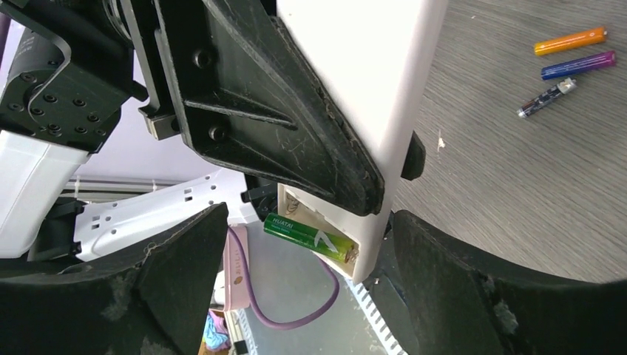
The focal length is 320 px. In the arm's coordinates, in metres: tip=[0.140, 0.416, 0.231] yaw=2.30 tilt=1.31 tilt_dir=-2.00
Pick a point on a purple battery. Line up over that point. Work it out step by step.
Purple battery: pixel (577, 64)
Spot straight below the gripper: (308, 214)
Offset right in the picture ~ 0.055 m
Offset up in the picture ~ 0.117 m
Picture right, in the arm's axes = (cos(yaw), sin(yaw)) = (cos(2.30), sin(2.30)) = (-0.666, 0.746)
Picture up, in the arm's axes = (-sin(yaw), cos(yaw)) = (-0.746, -0.666)
Move = offset right * picture right + offset up * picture up = 0.055 * (-0.666, 0.746) + 0.117 * (-0.746, -0.666) = (-0.124, -0.037) m
Target = tip + move = (0.140, 0.416) + (-0.124, -0.037) = (0.016, 0.379) m
Distance to move = sqrt((-0.124)**2 + (-0.037)**2) = 0.129 m
Lined up before the move (within 0.02 m)? 0.129 >= 0.02, so no
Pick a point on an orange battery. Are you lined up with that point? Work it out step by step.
Orange battery: pixel (569, 41)
Spot straight below the gripper: (308, 214)
Offset right in the picture ~ 0.053 m
Offset up in the picture ~ 0.138 m
Picture right, in the arm's axes = (cos(yaw), sin(yaw)) = (cos(2.30), sin(2.30)) = (-0.666, 0.746)
Picture up, in the arm's axes = (-sin(yaw), cos(yaw)) = (-0.746, -0.666)
Move = offset right * picture right + offset up * picture up = 0.053 * (-0.666, 0.746) + 0.138 * (-0.746, -0.666) = (-0.138, -0.052) m
Target = tip + move = (0.140, 0.416) + (-0.138, -0.052) = (0.002, 0.364) m
Distance to move = sqrt((-0.138)**2 + (-0.052)**2) = 0.147 m
Lined up (within 0.02 m)? 0.147 >= 0.02, so no
